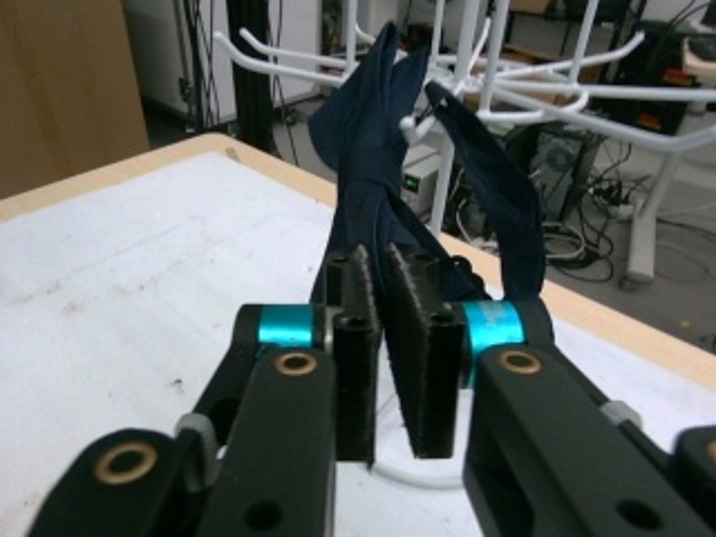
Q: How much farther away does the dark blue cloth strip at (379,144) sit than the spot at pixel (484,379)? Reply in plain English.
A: Along the optical axis, the dark blue cloth strip at (379,144) is offset behind the spot at pixel (484,379) by 8.5cm.
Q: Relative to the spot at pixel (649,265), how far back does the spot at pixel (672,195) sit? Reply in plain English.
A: The additional distance from the camera to the spot at pixel (672,195), beyond the spot at pixel (649,265), is 53.6cm.
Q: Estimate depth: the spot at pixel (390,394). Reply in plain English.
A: Measured from the camera, the spot at pixel (390,394) is 33.0cm away.
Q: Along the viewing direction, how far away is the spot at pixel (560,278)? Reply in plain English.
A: The distance from the camera to the spot at pixel (560,278) is 154.4cm.
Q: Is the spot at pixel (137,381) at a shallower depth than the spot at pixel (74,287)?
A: yes
